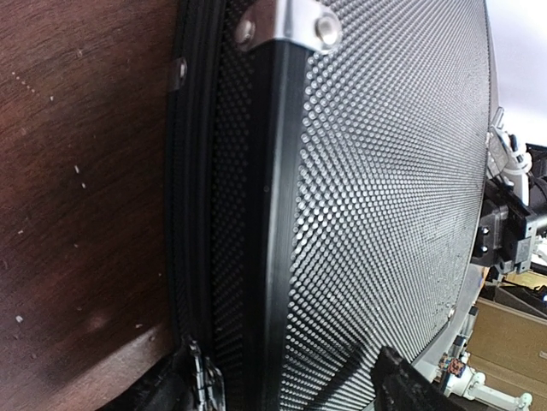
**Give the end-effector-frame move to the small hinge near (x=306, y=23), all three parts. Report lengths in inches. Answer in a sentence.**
The three-part move needed to put the fingertips on the small hinge near (x=306, y=23) is 0.2 inches right, 4.0 inches up and 0.1 inches forward.

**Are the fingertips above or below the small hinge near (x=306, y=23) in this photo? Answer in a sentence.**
The fingertips appear below the small hinge near (x=306, y=23) in the photo.

